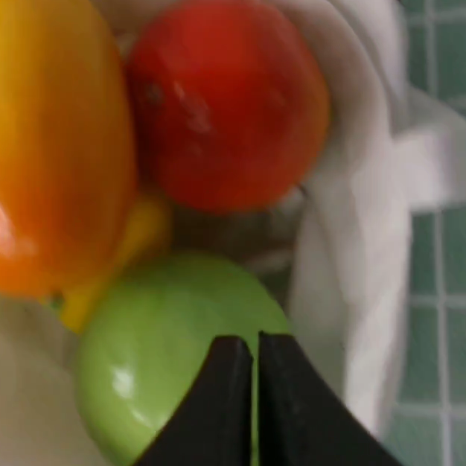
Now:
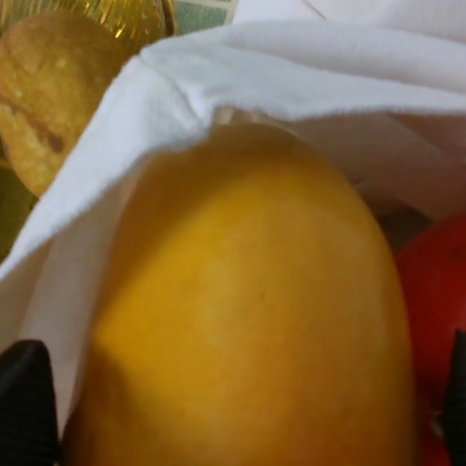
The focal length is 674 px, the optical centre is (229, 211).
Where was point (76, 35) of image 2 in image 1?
out of view
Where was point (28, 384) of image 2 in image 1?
on the gripper
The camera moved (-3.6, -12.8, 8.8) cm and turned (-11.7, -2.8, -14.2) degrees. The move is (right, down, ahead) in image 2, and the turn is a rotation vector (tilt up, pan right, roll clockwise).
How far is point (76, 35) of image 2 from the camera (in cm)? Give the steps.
Match in image 1: out of view, so can't triangulate
Depth ~ 21.1 cm
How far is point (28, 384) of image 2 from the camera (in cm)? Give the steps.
Match in image 1: it moves with the camera, so can't triangulate
Depth ~ 10.3 cm
